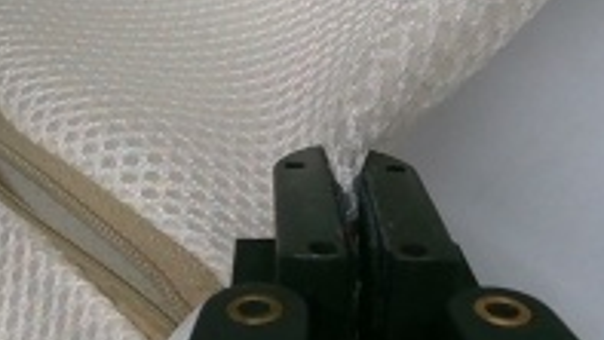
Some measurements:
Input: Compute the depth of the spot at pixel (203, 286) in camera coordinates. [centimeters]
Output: 11
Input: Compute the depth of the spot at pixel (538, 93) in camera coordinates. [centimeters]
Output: 16
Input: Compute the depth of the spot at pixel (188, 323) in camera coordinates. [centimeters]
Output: 11
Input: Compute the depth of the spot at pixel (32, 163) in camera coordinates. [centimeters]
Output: 13
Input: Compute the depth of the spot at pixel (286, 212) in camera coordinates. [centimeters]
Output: 9
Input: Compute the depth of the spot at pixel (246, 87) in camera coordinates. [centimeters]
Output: 16
